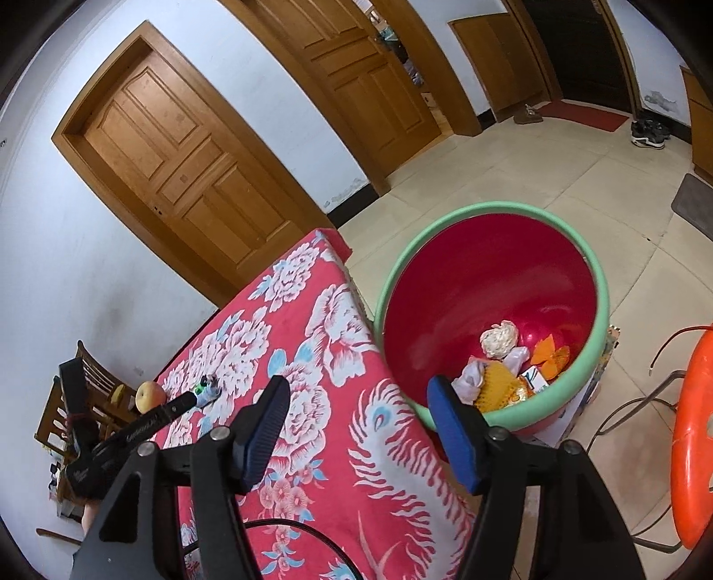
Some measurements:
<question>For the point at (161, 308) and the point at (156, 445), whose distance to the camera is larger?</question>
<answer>point at (161, 308)</answer>
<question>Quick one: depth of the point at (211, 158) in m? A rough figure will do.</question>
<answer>1.4</answer>
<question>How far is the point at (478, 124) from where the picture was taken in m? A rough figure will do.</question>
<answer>1.5</answer>
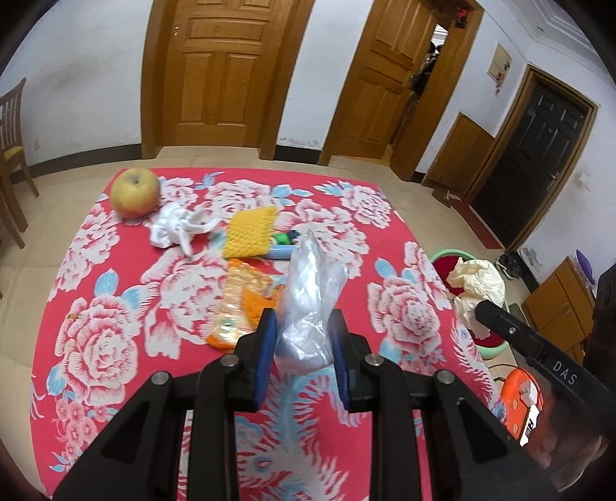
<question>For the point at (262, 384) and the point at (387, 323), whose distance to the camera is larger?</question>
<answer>point at (387, 323)</answer>
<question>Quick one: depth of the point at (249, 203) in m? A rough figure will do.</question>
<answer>0.3</answer>
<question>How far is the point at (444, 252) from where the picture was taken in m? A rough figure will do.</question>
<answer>0.4</answer>
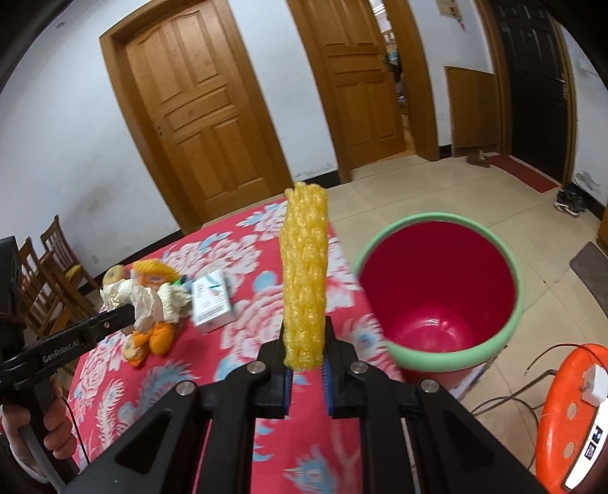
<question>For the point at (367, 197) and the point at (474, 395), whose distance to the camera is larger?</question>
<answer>point at (367, 197)</answer>
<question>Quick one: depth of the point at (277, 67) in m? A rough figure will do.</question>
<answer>1.1</answer>
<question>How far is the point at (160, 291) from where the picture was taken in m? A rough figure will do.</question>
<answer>0.3</answer>
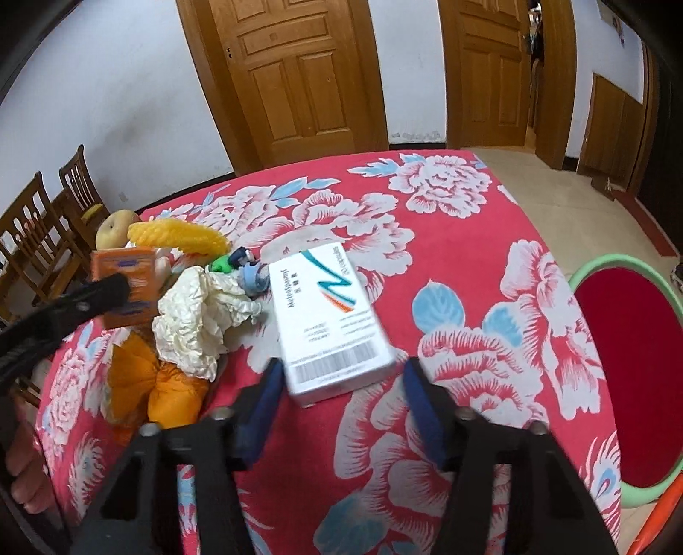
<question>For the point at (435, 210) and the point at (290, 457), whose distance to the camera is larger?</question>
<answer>point at (435, 210)</answer>
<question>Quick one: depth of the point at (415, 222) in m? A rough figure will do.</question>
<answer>0.2</answer>
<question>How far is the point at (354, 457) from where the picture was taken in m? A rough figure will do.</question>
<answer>0.1</answer>
